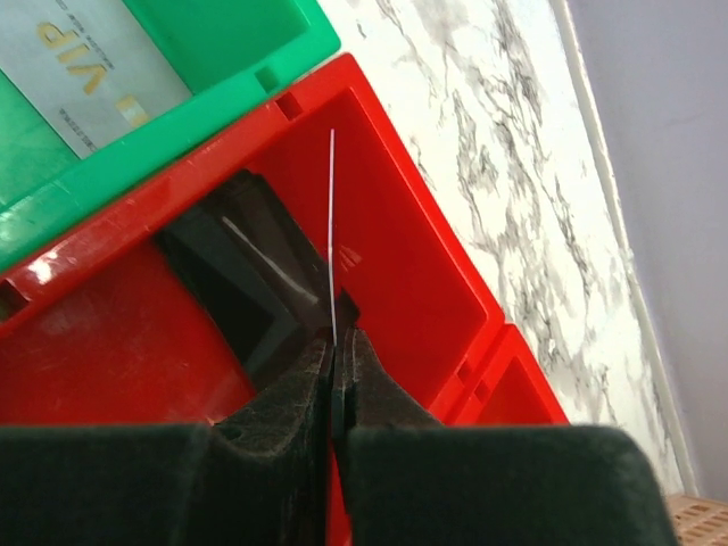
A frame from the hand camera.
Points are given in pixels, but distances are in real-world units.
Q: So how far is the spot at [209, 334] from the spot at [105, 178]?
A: 10.0 cm
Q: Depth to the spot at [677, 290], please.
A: 46.5 cm
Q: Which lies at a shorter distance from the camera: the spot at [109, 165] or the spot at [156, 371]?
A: the spot at [109, 165]
